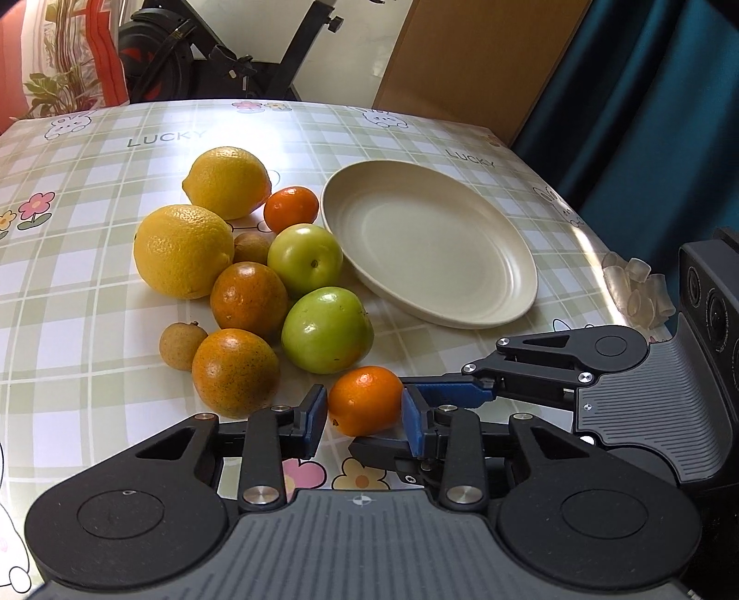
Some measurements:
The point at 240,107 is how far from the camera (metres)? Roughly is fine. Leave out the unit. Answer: 0.38
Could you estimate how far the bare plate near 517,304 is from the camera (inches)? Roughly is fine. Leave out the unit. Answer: 10
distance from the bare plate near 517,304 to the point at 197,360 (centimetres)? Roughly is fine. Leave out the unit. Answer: 23
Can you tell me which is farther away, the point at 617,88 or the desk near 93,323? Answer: point at 617,88
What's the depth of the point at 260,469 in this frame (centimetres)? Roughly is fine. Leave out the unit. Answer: 7
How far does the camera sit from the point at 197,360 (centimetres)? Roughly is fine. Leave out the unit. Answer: 14
